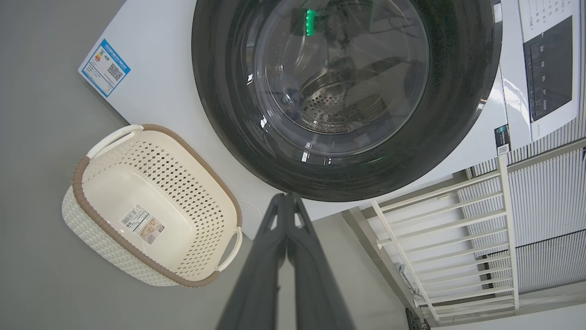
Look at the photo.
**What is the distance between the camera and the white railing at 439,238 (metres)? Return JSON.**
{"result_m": 1.496}

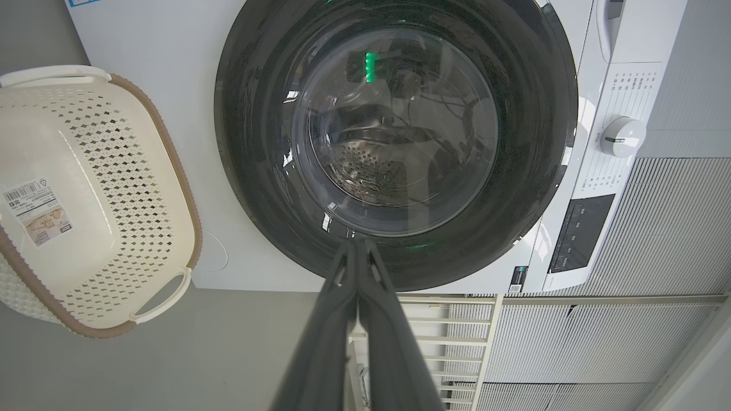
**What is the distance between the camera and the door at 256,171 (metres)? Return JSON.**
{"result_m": 0.378}

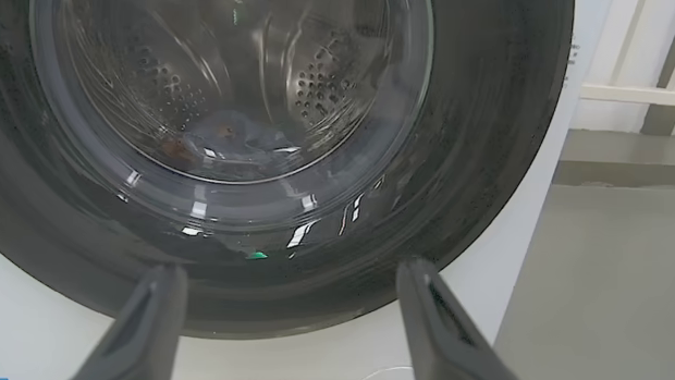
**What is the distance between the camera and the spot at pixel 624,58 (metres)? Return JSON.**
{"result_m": 1.302}

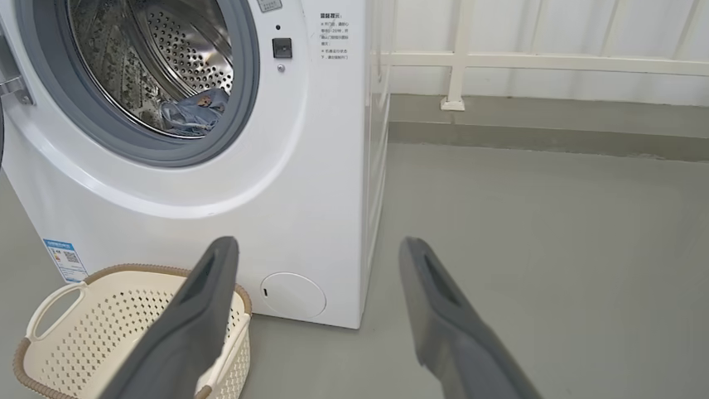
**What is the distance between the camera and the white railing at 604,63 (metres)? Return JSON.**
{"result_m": 1.066}

